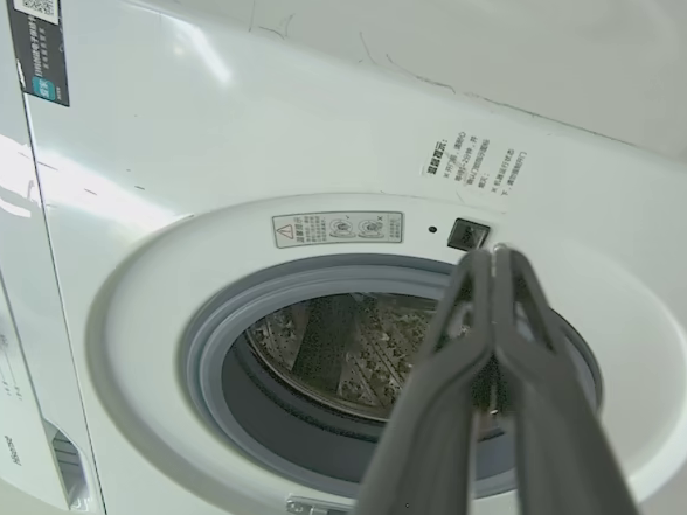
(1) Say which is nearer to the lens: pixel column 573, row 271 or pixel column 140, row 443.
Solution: pixel column 573, row 271
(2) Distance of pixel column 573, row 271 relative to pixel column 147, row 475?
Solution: 45.5 centimeters
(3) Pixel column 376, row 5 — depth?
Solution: 32.6 centimeters
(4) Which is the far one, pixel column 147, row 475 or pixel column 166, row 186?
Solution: pixel column 147, row 475
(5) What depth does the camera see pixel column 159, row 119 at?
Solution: 31.6 centimeters
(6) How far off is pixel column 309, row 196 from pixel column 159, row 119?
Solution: 8.6 centimeters
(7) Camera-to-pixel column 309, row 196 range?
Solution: 35.0 centimeters
